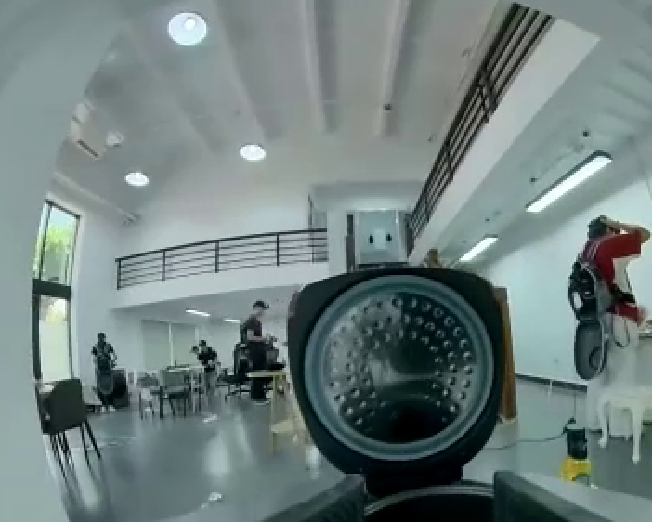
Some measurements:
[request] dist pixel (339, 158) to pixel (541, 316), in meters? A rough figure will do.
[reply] 5.2 metres
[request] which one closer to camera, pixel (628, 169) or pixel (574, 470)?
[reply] Pixel (574, 470)
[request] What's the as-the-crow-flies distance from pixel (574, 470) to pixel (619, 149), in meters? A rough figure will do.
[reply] 3.2 metres
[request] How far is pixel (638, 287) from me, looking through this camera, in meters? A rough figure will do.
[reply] 1.5 metres
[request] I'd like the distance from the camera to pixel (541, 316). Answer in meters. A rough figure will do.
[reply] 2.9 metres
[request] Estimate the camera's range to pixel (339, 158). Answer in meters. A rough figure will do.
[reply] 6.5 metres
